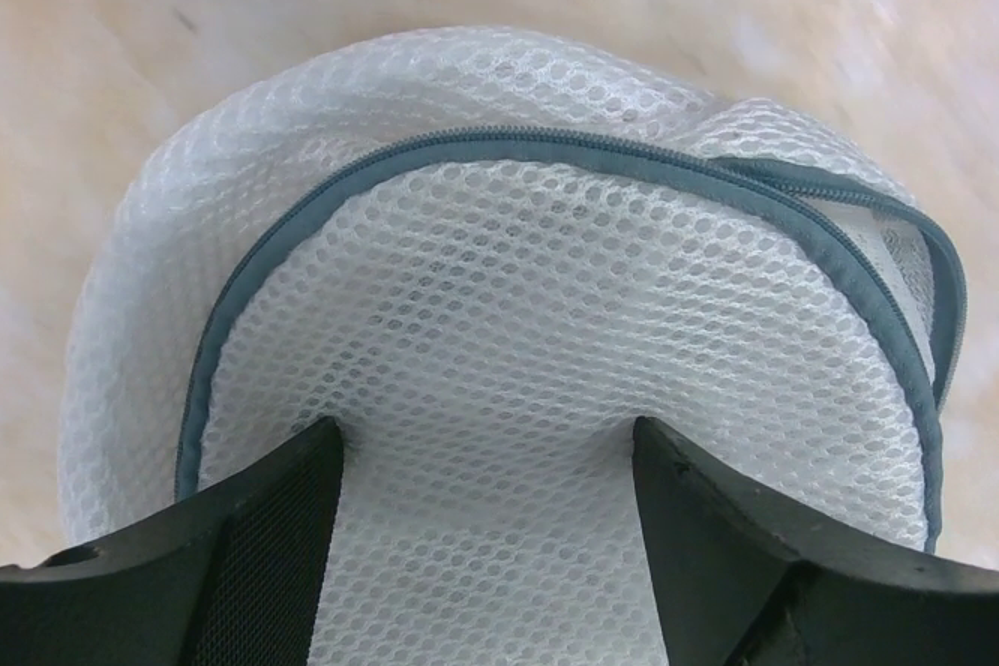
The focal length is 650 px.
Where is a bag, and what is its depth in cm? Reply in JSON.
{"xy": [483, 246], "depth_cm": 11.9}
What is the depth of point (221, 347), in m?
0.125
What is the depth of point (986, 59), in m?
0.135
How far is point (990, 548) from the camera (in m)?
0.163
